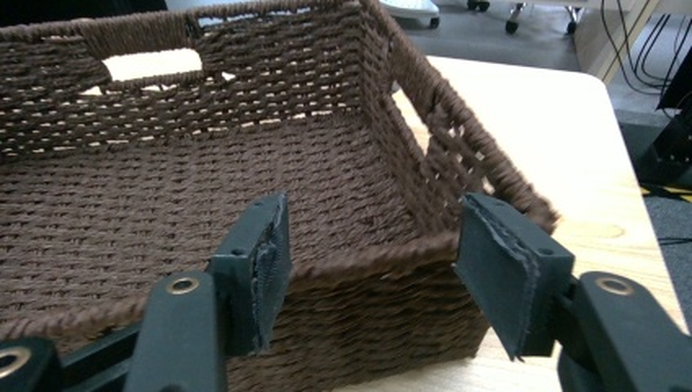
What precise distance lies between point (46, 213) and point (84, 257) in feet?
0.219

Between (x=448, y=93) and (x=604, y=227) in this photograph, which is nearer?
(x=448, y=93)

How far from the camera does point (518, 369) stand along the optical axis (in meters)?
0.207

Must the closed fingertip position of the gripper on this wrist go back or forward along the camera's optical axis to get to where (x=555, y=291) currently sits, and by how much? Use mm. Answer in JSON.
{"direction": "back", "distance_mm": 44}

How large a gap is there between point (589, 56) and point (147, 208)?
178.2cm

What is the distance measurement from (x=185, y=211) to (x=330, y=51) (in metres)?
0.187

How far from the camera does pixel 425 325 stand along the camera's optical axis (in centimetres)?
17.8

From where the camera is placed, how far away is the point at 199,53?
0.987 ft

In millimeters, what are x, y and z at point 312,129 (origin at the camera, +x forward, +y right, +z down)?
(342, -32, -63)

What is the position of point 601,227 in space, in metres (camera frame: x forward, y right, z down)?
(0.270, 0.196, 0.025)

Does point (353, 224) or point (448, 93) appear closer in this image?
point (448, 93)

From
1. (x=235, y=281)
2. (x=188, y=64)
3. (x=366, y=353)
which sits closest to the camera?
(x=235, y=281)

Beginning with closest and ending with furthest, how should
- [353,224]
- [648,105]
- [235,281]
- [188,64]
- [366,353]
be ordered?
[235,281] < [366,353] < [353,224] < [188,64] < [648,105]

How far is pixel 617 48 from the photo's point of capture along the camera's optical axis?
1.299 m

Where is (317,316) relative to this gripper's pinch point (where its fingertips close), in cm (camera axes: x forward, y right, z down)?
(3.7, -2.1, 4.4)

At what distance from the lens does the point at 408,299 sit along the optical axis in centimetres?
16.0

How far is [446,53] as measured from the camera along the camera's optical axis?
66.13 inches

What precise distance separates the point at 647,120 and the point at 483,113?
1.344 m

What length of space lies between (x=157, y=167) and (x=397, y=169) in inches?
8.31

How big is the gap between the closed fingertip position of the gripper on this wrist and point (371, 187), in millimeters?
181

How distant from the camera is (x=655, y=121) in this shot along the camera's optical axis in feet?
4.199

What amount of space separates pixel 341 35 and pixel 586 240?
0.258 m

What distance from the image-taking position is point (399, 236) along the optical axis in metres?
0.259

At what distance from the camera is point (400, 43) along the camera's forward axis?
247mm

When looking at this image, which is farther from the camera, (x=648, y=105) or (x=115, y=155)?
(x=648, y=105)

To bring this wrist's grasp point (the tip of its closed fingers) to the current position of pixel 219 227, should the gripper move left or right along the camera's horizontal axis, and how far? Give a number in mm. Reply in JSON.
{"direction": "left", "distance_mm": 105}

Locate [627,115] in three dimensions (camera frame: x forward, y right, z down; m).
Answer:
(1.322, 1.061, -0.302)
